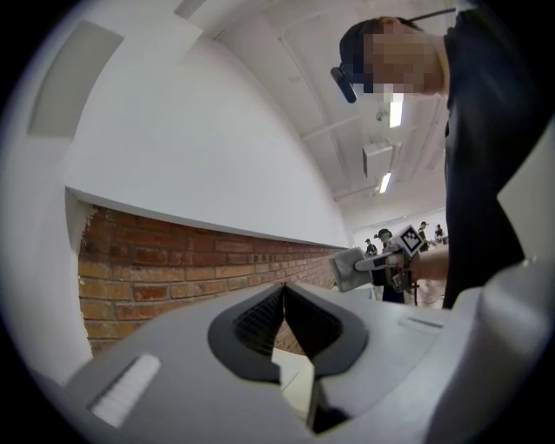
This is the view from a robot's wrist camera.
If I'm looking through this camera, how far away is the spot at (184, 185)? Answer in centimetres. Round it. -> 34cm
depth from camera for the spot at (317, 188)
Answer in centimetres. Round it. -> 191cm
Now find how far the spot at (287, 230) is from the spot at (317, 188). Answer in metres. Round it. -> 1.36m
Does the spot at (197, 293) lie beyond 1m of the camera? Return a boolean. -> False
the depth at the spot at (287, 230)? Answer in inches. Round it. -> 32in
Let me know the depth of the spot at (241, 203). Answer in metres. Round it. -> 0.53m
